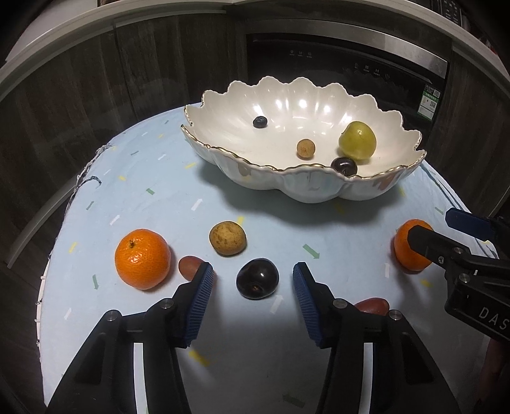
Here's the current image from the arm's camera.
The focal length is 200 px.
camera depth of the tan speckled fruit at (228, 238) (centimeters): 14
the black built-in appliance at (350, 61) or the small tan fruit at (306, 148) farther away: black built-in appliance
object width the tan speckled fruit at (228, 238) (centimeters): 3
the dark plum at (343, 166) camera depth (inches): 7
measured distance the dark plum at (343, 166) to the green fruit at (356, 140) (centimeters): 5
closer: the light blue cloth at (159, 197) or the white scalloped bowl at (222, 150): white scalloped bowl
